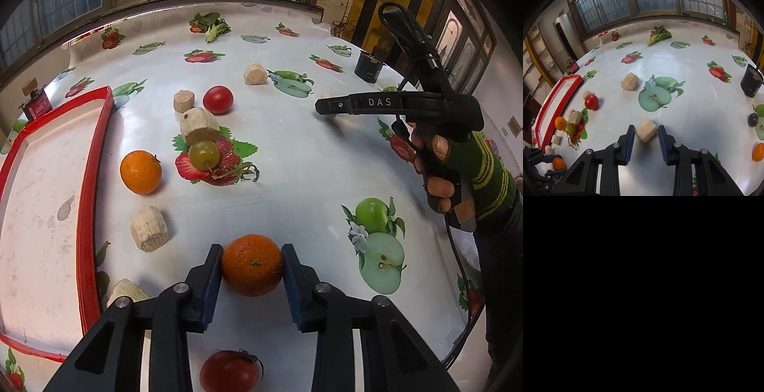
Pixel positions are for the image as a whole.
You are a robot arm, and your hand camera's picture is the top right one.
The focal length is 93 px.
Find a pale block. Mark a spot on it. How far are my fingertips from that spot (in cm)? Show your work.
Where the fingertips would meet: at (646, 129), depth: about 12.9 cm
Pale block: at (646, 131), depth: about 11.4 cm
Ahead = object depth - fingertip depth = 11.4 - 12.9 = -1.5 cm
Right of the fingertips: about 0.0 cm
Down from the fingertips: about -0.1 cm
Straight-line distance = sqrt(ahead^2 + right^2 + down^2) = sqrt((-1.5)^2 + 0.0^2 + (-0.1)^2) = 1.5 cm
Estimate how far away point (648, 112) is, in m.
0.153
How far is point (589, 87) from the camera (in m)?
0.232
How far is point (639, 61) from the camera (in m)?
0.249
